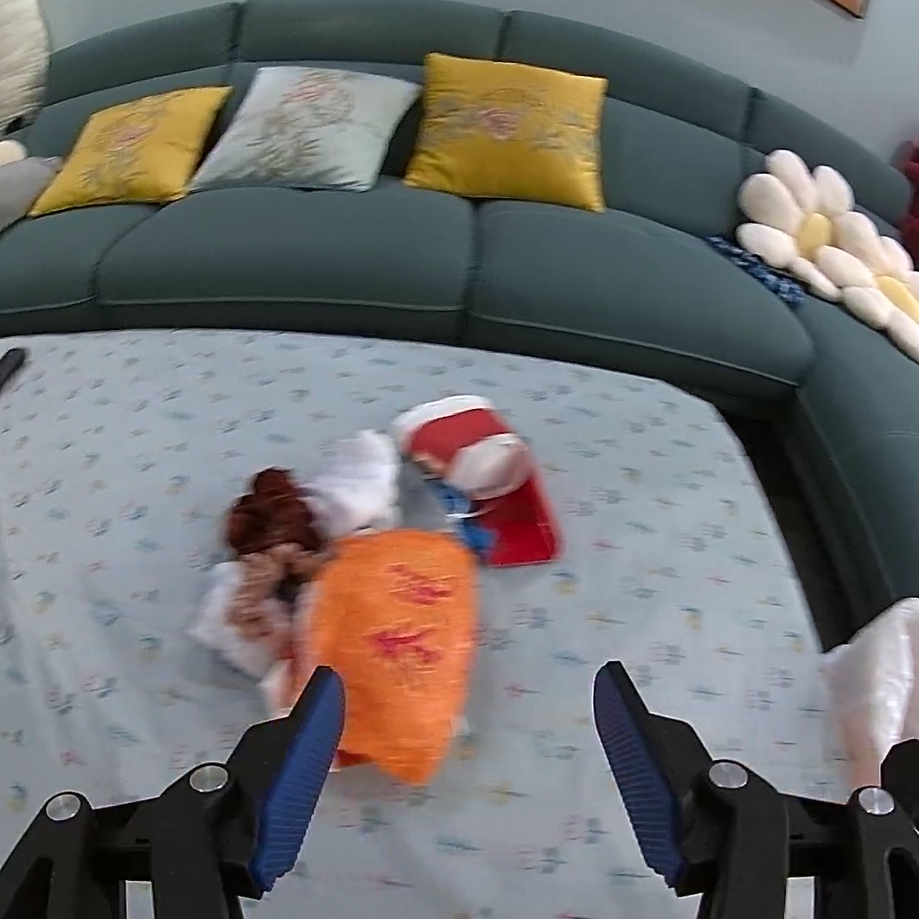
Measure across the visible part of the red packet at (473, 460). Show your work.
Physical size ≈ 14.8 cm
Edges: (430, 403), (548, 560)
Apparent size = √((548 − 430)² + (560 − 403)²) = 196 px
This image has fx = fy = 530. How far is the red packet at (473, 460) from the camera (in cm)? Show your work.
Distance from the camera = focal length × physical size / apparent size = 530 × 14.8 / 196 = 40.0 cm
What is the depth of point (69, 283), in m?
0.719
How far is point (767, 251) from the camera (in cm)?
106.3
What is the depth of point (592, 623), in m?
0.341
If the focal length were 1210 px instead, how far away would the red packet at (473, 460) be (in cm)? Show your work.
Distance from the camera = focal length × physical size / apparent size = 1210 × 14.8 / 196 = 91.4 cm
